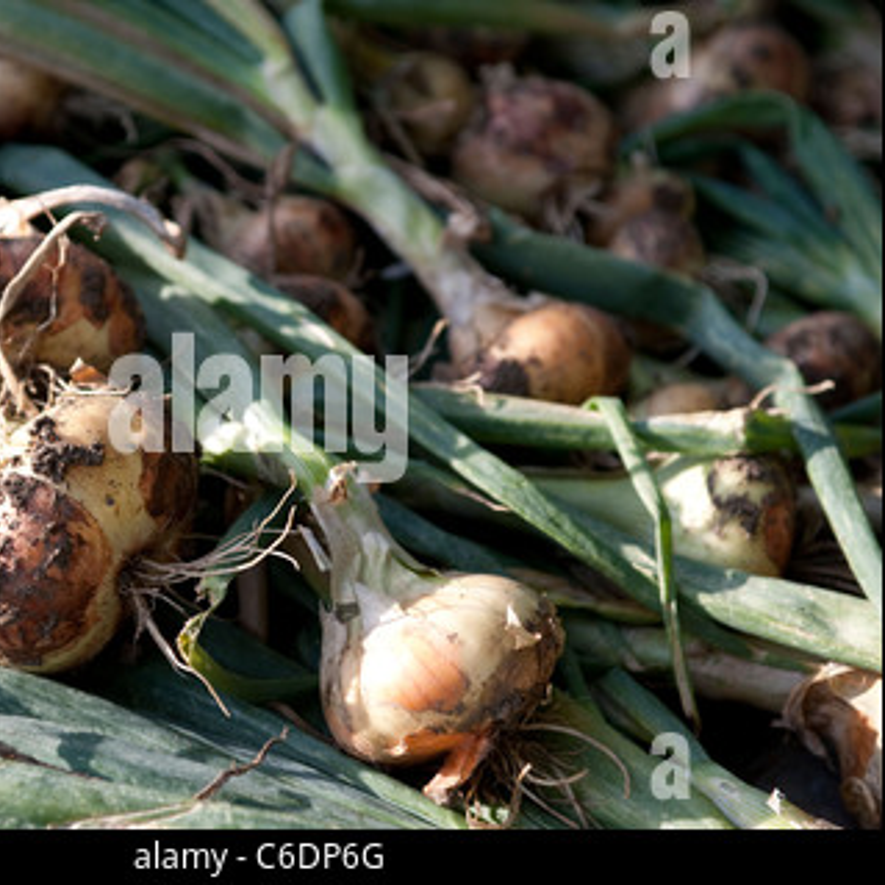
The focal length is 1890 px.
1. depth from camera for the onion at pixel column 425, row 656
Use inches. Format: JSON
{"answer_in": 21.2}
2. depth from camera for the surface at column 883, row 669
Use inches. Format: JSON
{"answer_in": 22.7}
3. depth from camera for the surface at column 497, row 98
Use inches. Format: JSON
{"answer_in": 30.8}
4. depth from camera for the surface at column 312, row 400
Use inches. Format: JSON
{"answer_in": 24.7}
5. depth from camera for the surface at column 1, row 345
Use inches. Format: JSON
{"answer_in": 23.2}
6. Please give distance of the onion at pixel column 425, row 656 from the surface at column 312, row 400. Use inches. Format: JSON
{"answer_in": 4.7}
